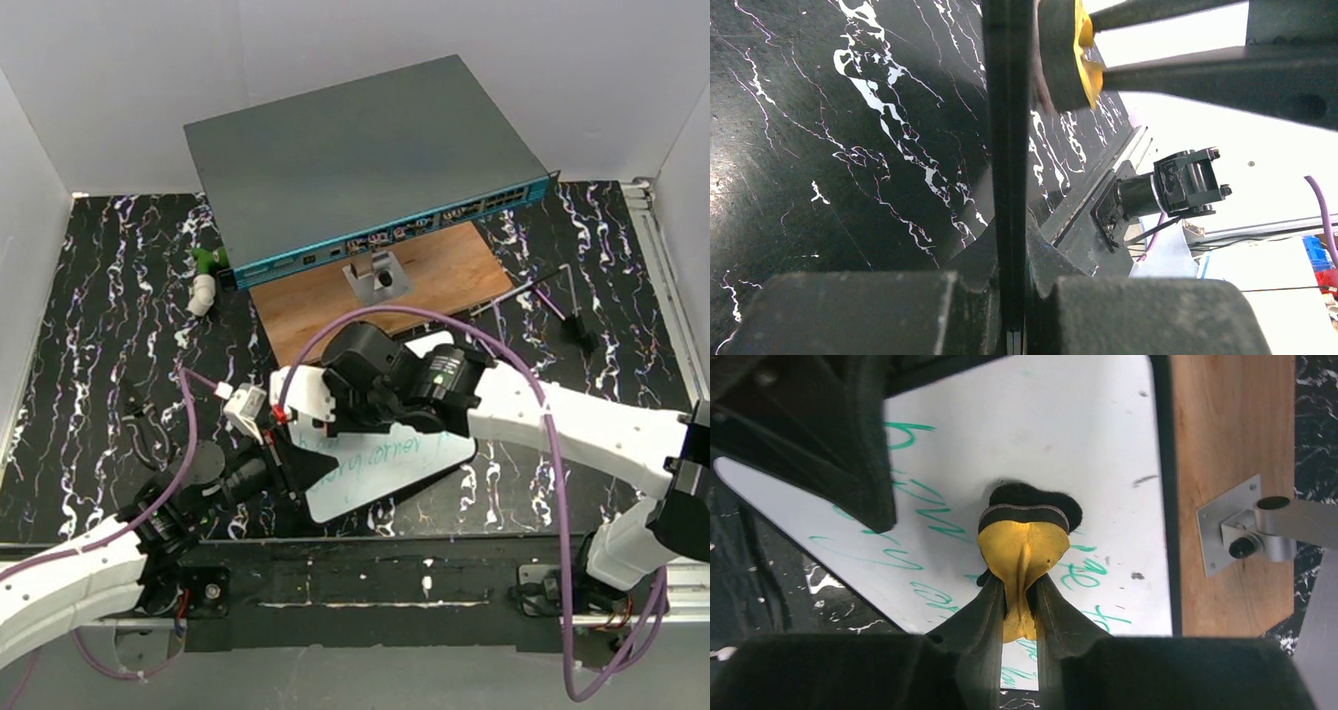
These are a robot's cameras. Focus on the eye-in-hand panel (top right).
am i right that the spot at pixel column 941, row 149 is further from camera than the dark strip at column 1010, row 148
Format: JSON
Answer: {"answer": true}
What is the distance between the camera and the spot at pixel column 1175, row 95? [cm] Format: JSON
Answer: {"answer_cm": 10.2}
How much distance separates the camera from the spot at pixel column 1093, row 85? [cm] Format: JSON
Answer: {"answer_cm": 10.1}
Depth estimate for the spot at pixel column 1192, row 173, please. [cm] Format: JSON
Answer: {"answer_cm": 40.4}
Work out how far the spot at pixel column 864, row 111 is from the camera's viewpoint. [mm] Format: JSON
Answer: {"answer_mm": 225}
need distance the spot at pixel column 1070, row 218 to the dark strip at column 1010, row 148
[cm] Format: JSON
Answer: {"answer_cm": 35.2}
